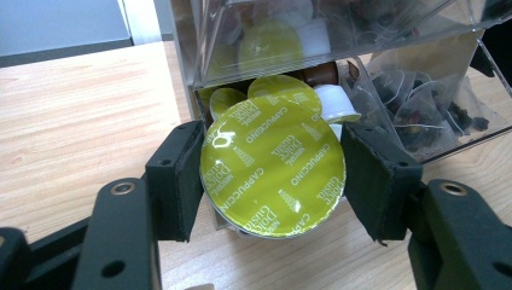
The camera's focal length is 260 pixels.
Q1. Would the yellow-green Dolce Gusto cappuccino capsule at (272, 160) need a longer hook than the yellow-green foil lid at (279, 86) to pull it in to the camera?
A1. no

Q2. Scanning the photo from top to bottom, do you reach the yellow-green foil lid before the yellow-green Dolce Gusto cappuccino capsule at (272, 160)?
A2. yes

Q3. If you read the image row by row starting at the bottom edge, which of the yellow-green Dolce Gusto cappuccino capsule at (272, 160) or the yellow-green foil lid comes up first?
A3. the yellow-green Dolce Gusto cappuccino capsule

